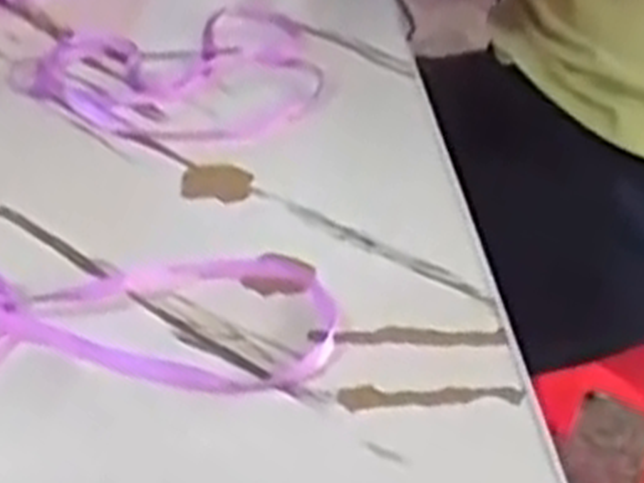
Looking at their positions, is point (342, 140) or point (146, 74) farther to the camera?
point (146, 74)

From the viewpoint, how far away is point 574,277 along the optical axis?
1039 millimetres

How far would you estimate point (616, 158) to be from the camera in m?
0.98

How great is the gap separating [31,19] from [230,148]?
249mm

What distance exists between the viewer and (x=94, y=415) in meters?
0.55

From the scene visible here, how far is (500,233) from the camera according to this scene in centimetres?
105.8

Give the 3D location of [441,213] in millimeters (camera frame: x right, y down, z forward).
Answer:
(70, -16, 709)

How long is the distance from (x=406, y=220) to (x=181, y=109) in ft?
0.69

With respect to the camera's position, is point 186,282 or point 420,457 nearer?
point 420,457

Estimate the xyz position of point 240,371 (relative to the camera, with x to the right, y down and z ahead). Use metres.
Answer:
(-0.039, 0.063, 0.586)

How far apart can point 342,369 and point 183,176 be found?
209 mm

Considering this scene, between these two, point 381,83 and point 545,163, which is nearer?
point 381,83

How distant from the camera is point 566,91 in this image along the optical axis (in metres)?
1.02

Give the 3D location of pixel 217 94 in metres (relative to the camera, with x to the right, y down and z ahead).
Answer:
(-0.071, -0.100, 0.837)

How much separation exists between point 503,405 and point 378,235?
0.502 ft

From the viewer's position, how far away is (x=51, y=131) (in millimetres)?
775

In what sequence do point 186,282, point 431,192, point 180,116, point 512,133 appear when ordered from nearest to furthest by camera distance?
point 186,282
point 431,192
point 180,116
point 512,133

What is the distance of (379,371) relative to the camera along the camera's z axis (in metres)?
0.59

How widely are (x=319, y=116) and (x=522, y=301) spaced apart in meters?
0.35

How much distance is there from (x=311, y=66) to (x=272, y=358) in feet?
1.15

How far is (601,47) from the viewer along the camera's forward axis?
3.204 ft

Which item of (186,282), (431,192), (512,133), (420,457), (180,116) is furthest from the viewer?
(512,133)

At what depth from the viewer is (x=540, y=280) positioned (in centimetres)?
105.3
